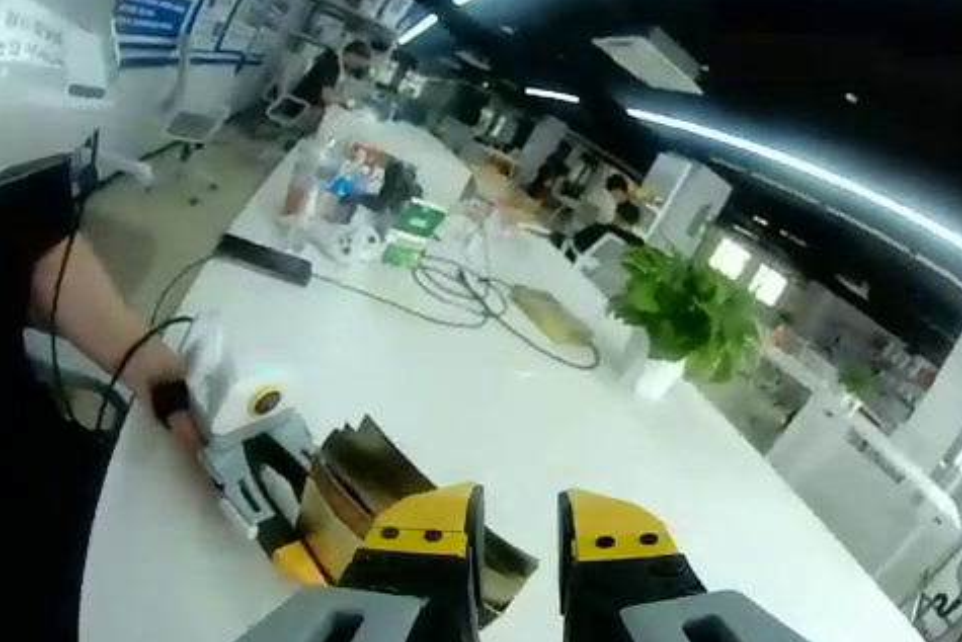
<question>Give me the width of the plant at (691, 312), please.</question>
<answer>20.1 cm.</answer>
